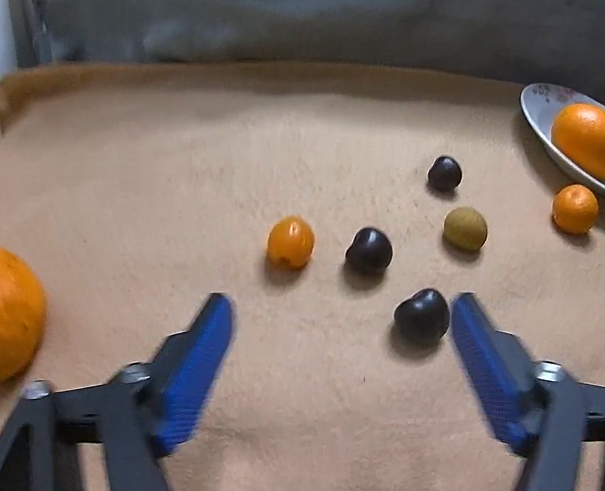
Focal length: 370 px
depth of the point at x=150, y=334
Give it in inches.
Approximately 6.6 in
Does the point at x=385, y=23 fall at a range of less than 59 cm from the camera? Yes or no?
Yes
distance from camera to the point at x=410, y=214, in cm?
Approximately 22.4 cm
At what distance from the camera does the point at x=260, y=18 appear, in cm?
Approximately 25.0 cm
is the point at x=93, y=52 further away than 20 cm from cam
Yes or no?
Yes
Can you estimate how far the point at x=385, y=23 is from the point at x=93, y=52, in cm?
Approximately 26.6 cm
